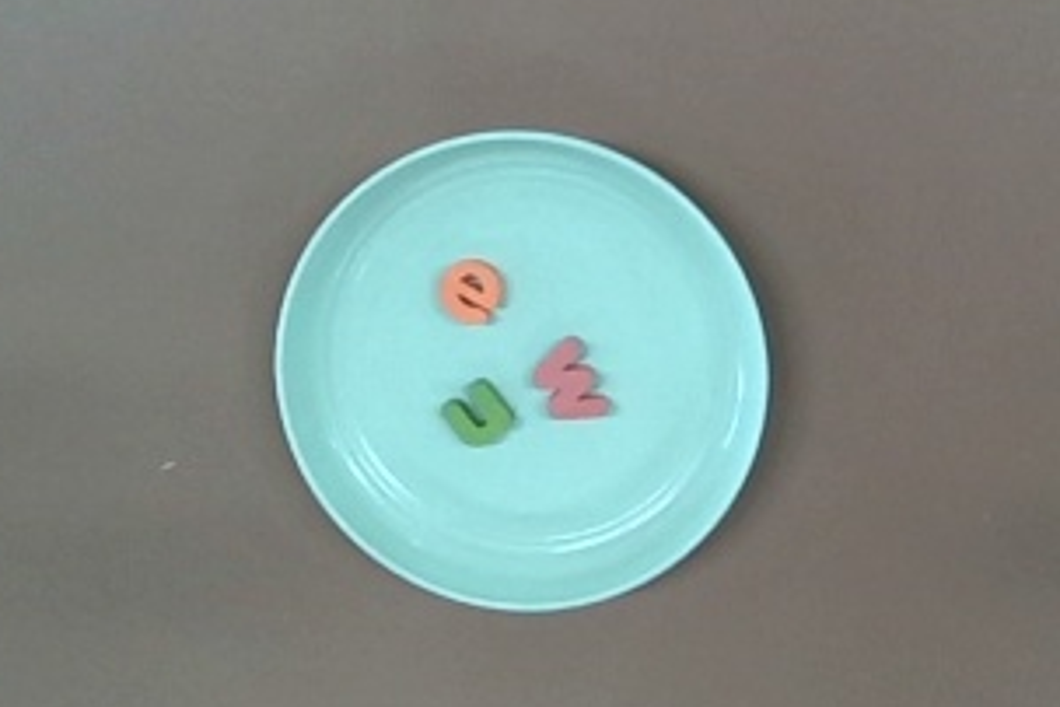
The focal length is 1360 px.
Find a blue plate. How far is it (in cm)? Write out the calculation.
Location: (554, 516)
Endpoints: (278, 372), (767, 372)
Apparent span = 767 − 278 = 489 px
True span ≈ 19.9 cm
Depth = focal length × true span ÷ apparent span = 1360 × 19.9 ÷ 489 = 55.3 cm
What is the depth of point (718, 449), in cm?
55.6
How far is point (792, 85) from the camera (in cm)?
54.0
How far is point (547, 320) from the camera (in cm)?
55.9
